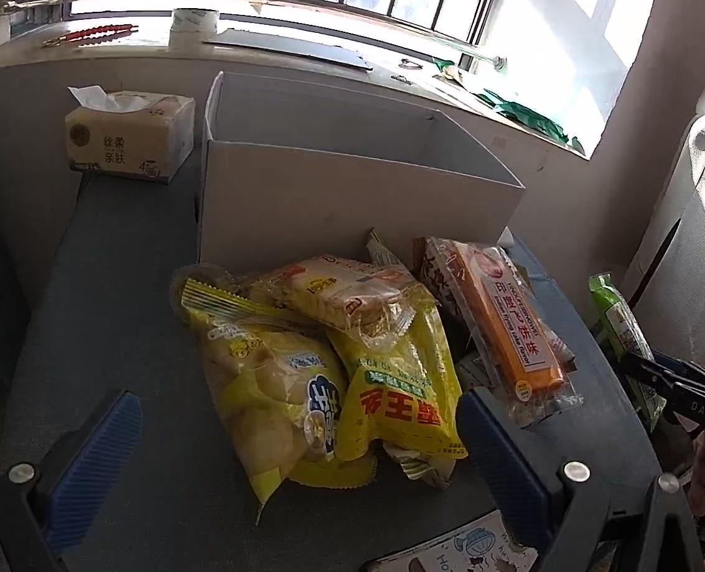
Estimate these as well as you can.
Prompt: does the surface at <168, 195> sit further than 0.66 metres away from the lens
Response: nope

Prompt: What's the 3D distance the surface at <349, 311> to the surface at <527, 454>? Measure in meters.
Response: 0.142 metres

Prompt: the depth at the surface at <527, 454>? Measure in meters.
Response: 0.078 metres

